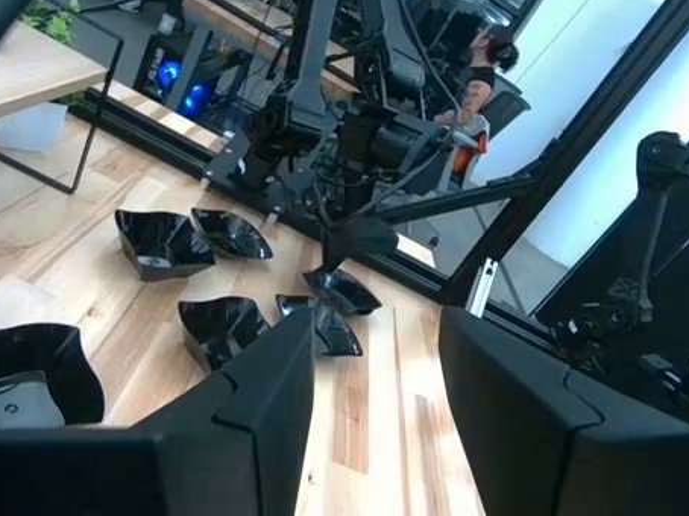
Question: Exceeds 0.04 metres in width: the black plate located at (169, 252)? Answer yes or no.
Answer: yes

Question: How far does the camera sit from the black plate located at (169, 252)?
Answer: The black plate located at (169, 252) sits about 526 millimetres away.

